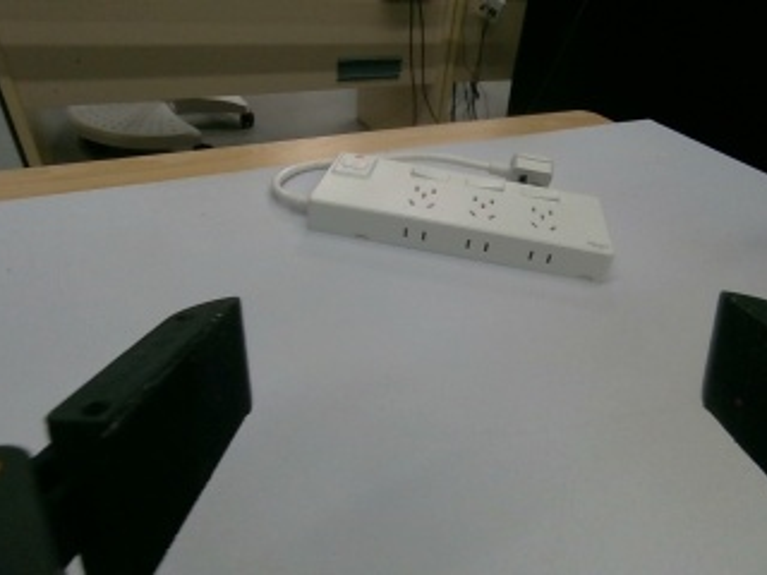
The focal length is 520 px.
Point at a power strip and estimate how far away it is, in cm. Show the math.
Position in the image: (384, 200)
Edge pixels: (318, 188), (611, 241)
Apparent size = sqrt((611 - 318)**2 + (241 - 188)**2) = 298 px
Real size ~ 20.9 cm
Depth = focal length * real size / apparent size = 520 * 20.9 / 298 = 36.5 cm
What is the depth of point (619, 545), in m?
0.213
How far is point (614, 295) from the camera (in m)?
0.355
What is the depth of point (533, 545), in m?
0.210
